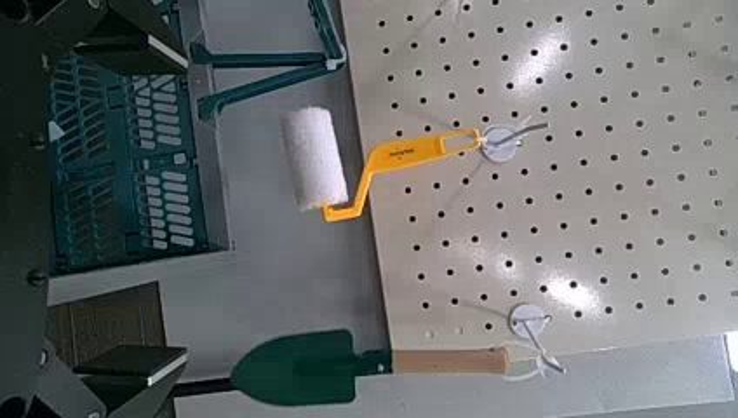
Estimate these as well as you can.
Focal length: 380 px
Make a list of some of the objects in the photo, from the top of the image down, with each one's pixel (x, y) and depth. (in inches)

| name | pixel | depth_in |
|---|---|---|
| yellow paint roller | [310, 143] | 11.7 |
| white round hook | [493, 148] | 14.6 |
| white pegboard | [618, 220] | 14.3 |
| white round hook | [524, 317] | 14.4 |

